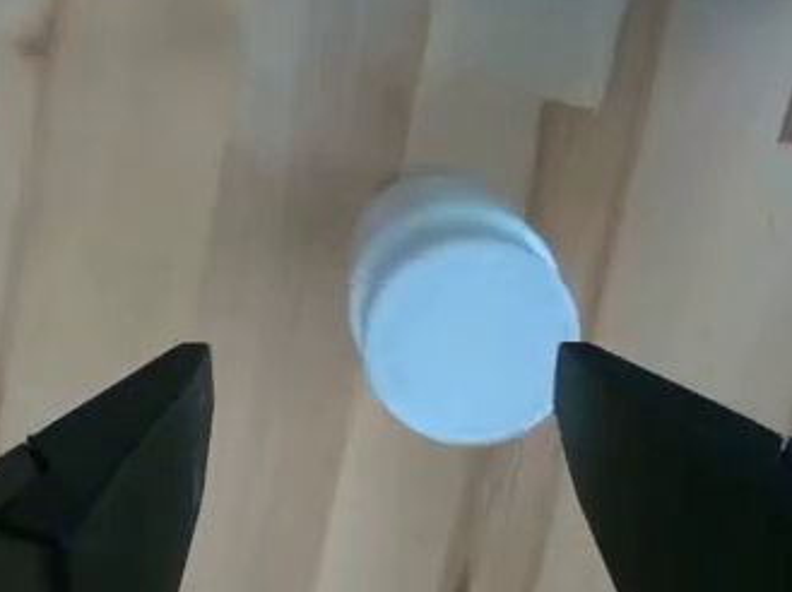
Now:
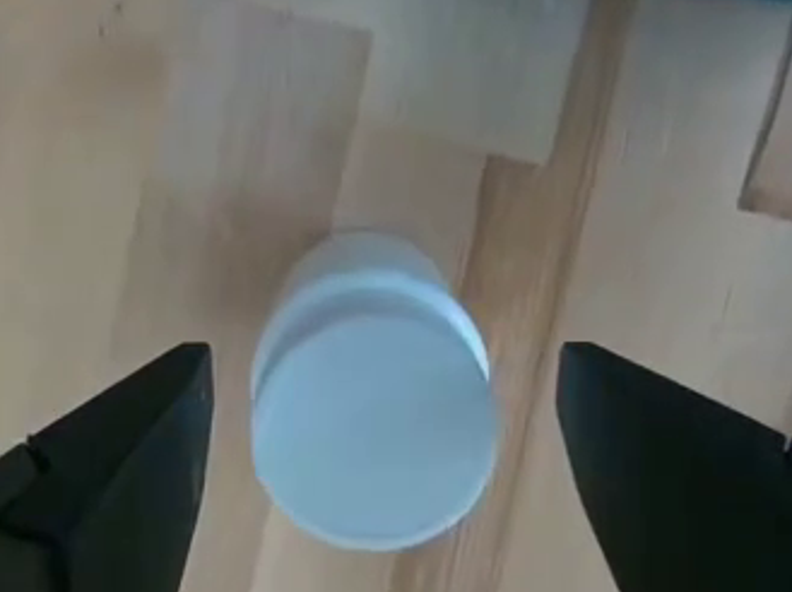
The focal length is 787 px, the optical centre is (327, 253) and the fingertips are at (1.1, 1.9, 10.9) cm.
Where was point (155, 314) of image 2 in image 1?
[240, 260]
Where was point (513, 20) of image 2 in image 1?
out of view
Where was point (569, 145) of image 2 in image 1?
[621, 89]
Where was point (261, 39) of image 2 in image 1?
[330, 0]
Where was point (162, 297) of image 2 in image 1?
[246, 244]
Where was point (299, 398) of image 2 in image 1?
[400, 317]
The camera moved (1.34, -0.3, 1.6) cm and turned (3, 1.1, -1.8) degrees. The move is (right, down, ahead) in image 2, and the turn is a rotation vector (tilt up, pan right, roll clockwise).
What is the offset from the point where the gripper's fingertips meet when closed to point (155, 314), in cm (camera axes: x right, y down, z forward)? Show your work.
Same point in image 1: (240, 260)
Lens distortion: small
Corrected for the turn = (240, 260) rotated by (-3, -1.1, 1.8) degrees = (224, 298)
Shift in x = 224 - 155 = 69 px
Pixels from centre = 224 - 327 = -103 px
Depth = (focal length * move right - pixels from centre * move ahead) / shift = (787 * 1.34 - (-103) * 1.6) / 69 = (1054.58 - (-164.8)) / 69 = 1219.38 / 69 = 17.7 cm
Right of the camera = (x - centre x) * depth / focal length = (155 - 327) * 17.7 / 787 = -3.9 cm
Down from the camera = (y - centre y) * depth / focal length = (314 - 253) * 17.7 / 787 = 1.4 cm
From the fingertips = (right, down, depth) - fingertips = (-3.9, 1.4, 17.7) - (1.1, 1.9, 10.9) = (-5.0, -0.5, 6.8) cm
Between the fingers? no
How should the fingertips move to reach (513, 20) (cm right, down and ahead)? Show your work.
Same point in image 1: out of view, so can't triangulate
Depth by eye ≈ 16.8 cm
Right of the camera = (x - centre x) * depth / focal length = (513 - 327) * 16.8 / 787 = 4.0 cm
Down from the camera = (y - centre y) * depth / focal length = (20 - 253) * 16.8 / 787 = -5.0 cm
From the fingertips = (right, down, depth) - fingertips = (4.0, -5.0, 16.8) - (1.1, 1.9, 10.9) = (2.9, -6.9, 5.9) cm
Between the fingers? no
